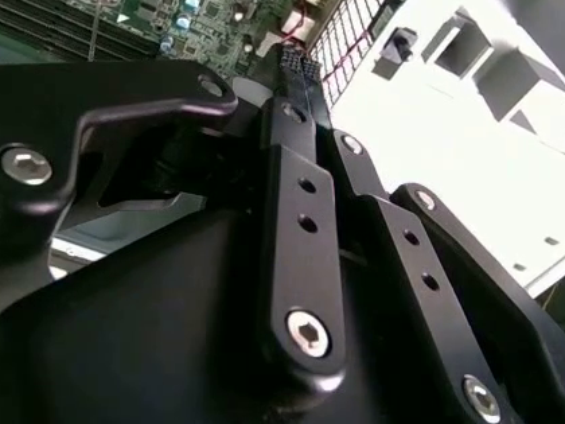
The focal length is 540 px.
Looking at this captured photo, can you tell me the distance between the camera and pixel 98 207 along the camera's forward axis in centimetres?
10.1

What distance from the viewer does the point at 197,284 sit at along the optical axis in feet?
0.256

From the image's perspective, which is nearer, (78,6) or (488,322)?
(488,322)

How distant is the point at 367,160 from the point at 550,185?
1.235 ft

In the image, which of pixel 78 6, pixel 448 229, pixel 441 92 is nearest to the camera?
pixel 448 229

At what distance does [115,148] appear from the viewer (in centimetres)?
9.7

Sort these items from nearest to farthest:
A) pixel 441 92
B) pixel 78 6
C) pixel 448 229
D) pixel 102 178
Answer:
pixel 102 178 → pixel 448 229 → pixel 78 6 → pixel 441 92

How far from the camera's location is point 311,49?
11.94 inches

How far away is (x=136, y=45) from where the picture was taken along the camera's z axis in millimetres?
335

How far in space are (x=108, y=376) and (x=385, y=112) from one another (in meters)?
0.364

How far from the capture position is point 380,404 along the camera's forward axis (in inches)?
3.13

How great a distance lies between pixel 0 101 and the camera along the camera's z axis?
0.079m

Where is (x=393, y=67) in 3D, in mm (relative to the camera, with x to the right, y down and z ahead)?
(39, -51, 190)

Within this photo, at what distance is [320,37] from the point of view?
0.296 m

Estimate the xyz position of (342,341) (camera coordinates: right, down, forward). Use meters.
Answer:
(0.008, 0.017, 0.074)

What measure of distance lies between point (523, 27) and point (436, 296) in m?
0.309

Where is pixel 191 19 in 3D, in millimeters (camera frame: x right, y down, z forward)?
(-57, -121, 325)

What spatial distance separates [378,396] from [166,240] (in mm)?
39

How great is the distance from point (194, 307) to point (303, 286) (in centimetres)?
1.6

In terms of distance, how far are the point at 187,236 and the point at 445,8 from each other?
13.3 centimetres

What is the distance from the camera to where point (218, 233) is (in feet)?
0.293

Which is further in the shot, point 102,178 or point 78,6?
point 78,6
